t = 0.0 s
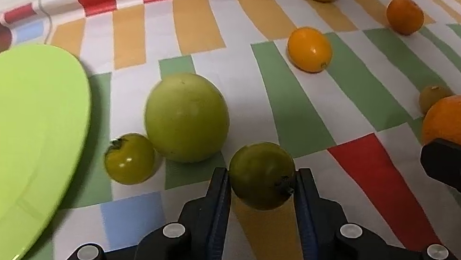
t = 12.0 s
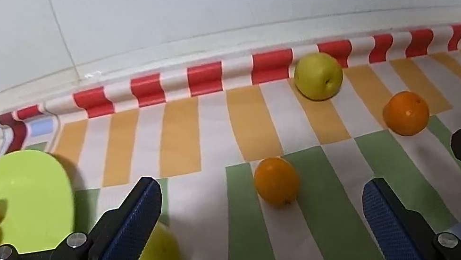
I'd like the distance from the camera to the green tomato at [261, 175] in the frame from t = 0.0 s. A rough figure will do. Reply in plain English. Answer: The green tomato at [261, 175] in the frame from t = 0.0 s appears at a camera distance of 11 cm.
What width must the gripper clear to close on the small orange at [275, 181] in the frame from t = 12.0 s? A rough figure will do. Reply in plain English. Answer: The breadth of the small orange at [275, 181] in the frame from t = 12.0 s is about 3 cm.
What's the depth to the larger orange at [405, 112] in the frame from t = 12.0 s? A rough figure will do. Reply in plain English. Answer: The z-distance from the camera to the larger orange at [405, 112] in the frame from t = 12.0 s is 24 cm.
